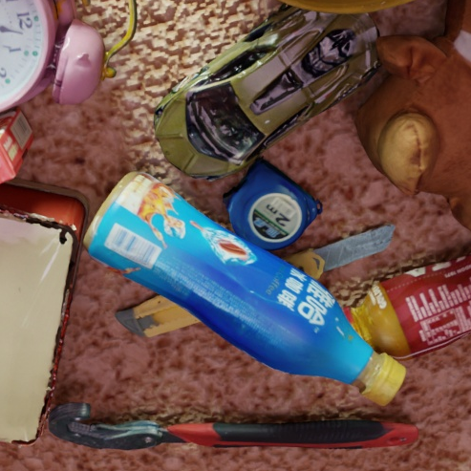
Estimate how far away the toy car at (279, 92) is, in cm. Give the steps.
Endpoints: (165, 158), (368, 14)
Physical size ≈ 15.6 cm
Size in the image = √((368 - 165)² + (158 - 14)²) = 249 px
Focal length ≈ 880 px
Depth = focal length × physical size / size in the image = 880 × 15.6 / 249 = 55.1 cm
